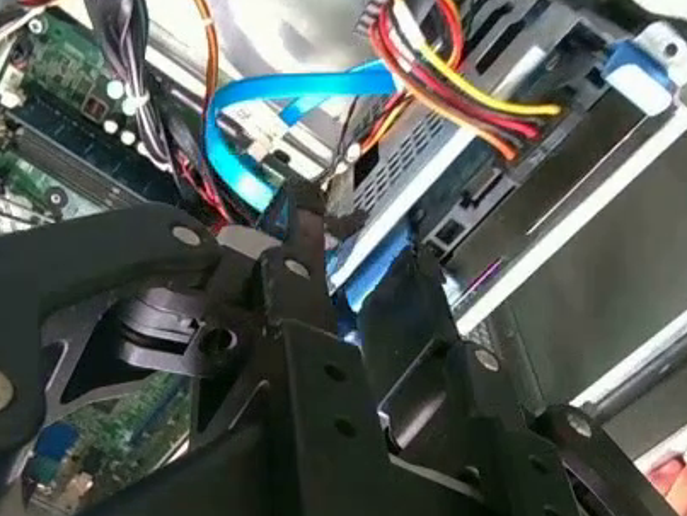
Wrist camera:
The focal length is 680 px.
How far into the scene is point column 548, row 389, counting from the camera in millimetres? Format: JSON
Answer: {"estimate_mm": 263}
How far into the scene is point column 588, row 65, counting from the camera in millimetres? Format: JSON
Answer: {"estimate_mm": 173}
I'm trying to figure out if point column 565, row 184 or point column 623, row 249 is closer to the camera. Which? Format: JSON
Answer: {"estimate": "point column 565, row 184"}
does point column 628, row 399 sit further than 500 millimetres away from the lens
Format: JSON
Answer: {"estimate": false}
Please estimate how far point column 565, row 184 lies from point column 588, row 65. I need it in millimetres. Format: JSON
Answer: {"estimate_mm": 32}
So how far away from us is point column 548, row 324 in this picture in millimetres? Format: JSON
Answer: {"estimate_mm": 285}
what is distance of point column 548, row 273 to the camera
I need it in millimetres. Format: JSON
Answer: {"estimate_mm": 306}
